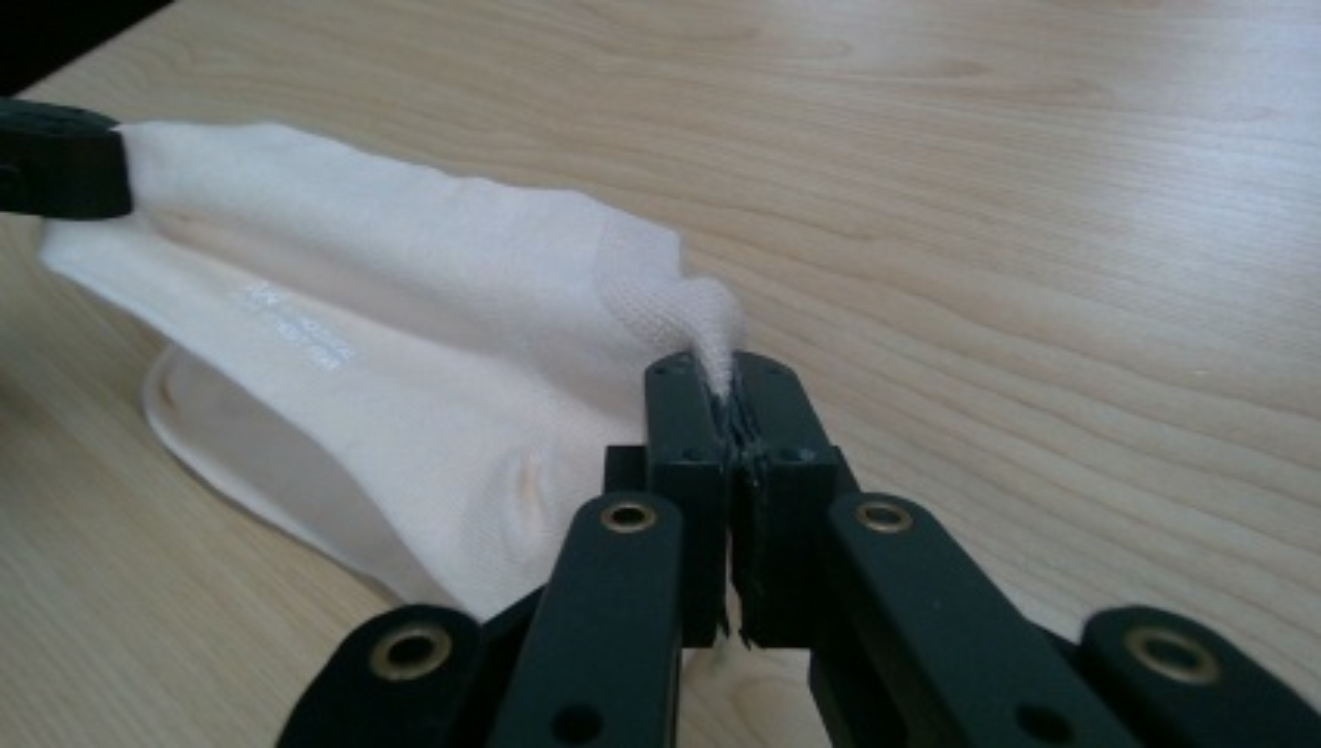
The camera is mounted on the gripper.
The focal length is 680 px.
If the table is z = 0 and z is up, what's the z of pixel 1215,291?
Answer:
It's 0.0 centimeters up.
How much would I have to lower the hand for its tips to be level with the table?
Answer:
The drop is 5.4 centimeters.
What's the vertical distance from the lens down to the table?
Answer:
The camera is at 14.9 centimeters.
